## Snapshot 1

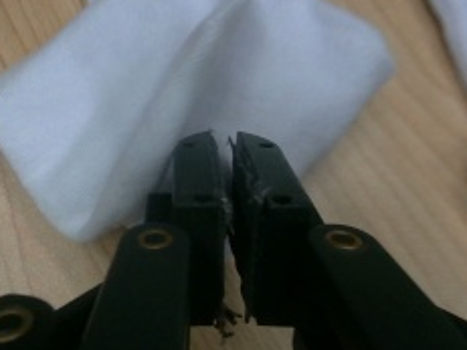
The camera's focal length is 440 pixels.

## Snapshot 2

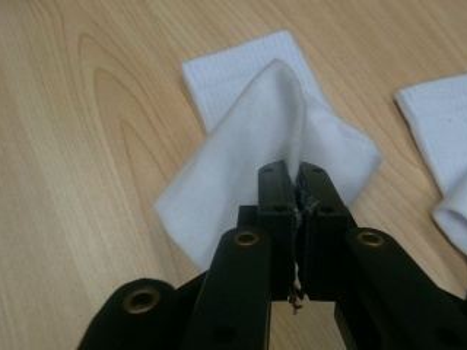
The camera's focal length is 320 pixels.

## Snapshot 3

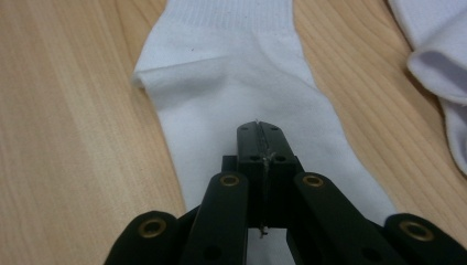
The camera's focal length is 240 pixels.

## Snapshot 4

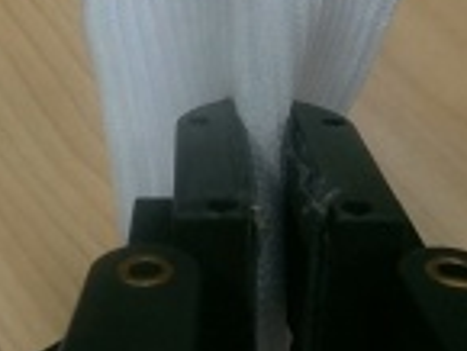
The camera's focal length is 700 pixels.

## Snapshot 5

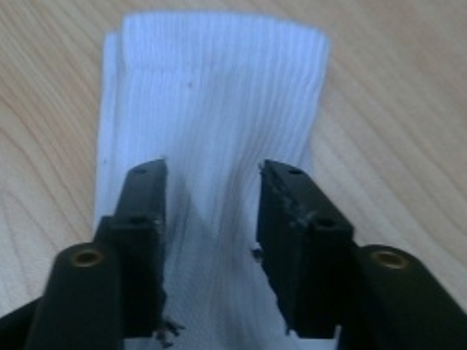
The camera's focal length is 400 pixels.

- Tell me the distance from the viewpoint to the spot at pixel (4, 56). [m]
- Around 0.139 metres.
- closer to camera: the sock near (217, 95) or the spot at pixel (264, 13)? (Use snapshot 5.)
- The closer one is the sock near (217, 95).
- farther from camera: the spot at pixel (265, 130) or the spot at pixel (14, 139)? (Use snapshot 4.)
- It would be the spot at pixel (14, 139).
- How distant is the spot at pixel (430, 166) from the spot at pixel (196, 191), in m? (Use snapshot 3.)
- Around 0.115 metres, point to point.
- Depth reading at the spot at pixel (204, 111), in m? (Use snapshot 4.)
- About 0.110 metres.
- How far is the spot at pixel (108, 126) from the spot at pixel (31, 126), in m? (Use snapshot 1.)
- Best guess: 0.017 metres.
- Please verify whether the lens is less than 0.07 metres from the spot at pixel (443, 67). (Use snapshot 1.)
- No
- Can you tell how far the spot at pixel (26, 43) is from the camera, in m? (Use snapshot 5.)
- Depth: 0.142 metres.
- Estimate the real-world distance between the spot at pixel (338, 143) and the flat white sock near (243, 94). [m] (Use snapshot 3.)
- Approximately 0.053 metres.
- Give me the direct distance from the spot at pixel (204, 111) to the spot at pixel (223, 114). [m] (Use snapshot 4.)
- Estimated: 0.004 metres.
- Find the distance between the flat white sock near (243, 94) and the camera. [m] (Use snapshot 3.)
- I'd say 0.119 metres.
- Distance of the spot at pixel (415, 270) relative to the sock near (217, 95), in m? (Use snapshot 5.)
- That's roughly 0.072 metres.
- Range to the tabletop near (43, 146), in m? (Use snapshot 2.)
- It's about 0.171 metres away.
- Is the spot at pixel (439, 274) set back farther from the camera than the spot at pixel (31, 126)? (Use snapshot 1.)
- Yes
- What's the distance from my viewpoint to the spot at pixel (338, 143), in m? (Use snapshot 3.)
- Roughly 0.117 metres from the viewpoint.
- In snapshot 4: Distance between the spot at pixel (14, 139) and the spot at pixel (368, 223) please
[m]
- About 0.165 metres.
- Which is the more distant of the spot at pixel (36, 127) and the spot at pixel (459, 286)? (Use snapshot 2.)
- The spot at pixel (36, 127), by depth.
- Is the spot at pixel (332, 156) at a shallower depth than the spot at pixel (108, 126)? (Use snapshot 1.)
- No
